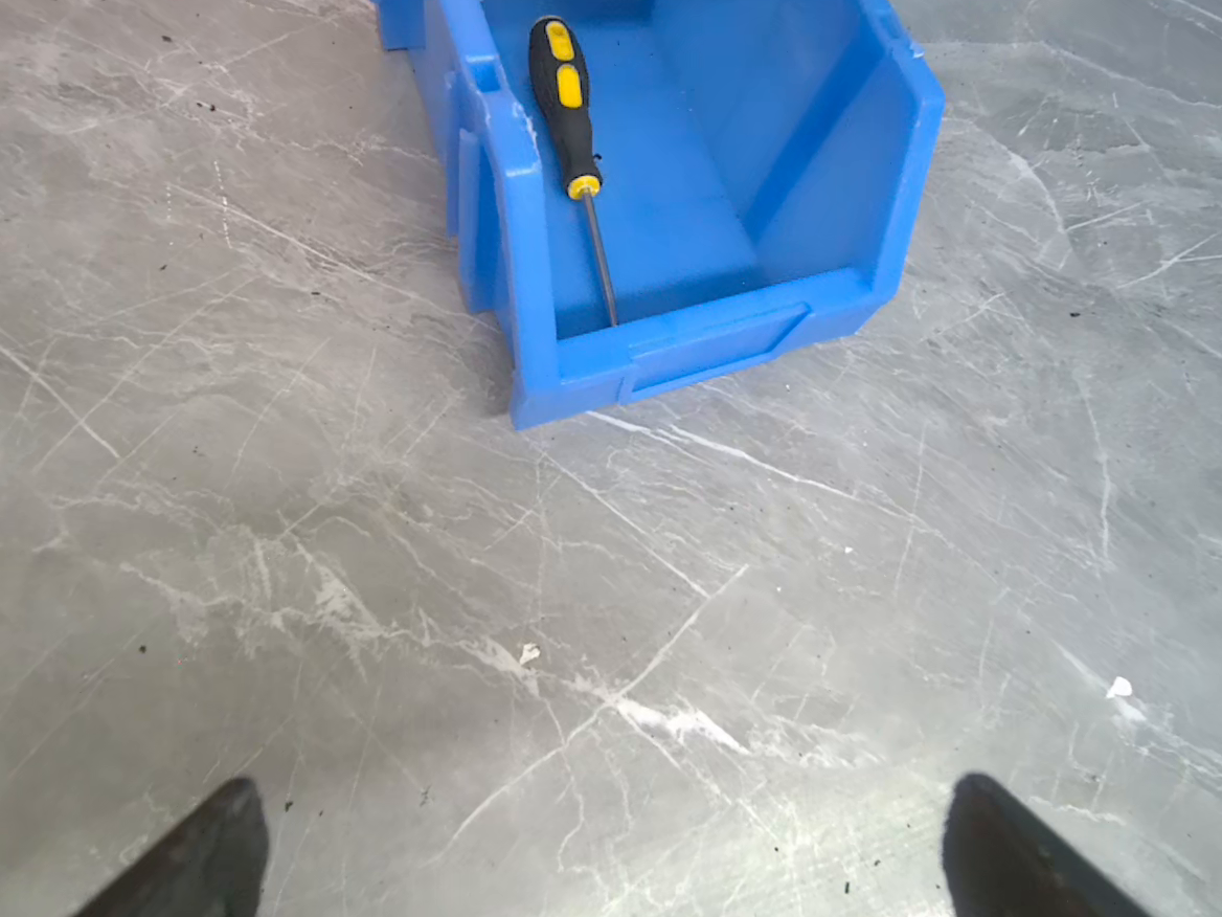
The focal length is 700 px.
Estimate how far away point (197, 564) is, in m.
0.234
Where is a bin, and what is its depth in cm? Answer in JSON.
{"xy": [765, 85], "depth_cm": 29.6}
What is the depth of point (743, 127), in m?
0.316
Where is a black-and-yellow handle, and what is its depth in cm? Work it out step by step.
Position in the image: (563, 90)
Edges: (547, 17), (583, 197)
Span in pixels = √((583 - 547)² + (197 - 17)²) = 184 px
True span ≈ 8.3 cm
Depth = focal length · true span / span in pixels = 700 · 8.3 / 184 = 31.6 cm
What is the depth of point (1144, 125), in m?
0.439
